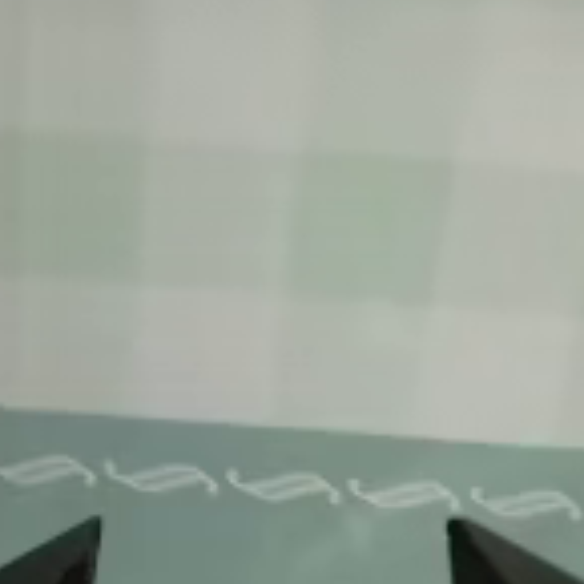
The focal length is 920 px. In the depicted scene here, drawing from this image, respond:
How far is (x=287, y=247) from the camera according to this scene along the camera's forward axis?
26.1 centimetres

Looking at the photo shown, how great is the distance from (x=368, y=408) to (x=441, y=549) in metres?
0.054

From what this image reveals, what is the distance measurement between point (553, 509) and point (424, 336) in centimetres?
7.1

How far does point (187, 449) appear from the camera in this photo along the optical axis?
0.903 feet

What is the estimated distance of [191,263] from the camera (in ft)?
0.853

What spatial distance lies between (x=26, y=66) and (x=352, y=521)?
16.3 centimetres

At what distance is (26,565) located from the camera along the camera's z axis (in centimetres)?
16.0

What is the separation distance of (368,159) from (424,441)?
0.086 m

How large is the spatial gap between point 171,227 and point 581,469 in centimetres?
14.4

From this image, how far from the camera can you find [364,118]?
9.97 inches

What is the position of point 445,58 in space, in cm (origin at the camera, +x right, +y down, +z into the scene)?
(4.0, -6.1, 25.0)

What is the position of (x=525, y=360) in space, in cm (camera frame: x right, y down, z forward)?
(6.8, 2.0, 27.1)

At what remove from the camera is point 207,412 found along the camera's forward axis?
0.272 meters

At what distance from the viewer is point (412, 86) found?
0.825ft

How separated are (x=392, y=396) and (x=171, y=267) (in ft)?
0.248

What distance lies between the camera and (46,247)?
0.259m

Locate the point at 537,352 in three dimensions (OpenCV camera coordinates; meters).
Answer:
(0.072, 0.018, 0.271)

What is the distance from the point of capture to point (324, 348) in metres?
0.269
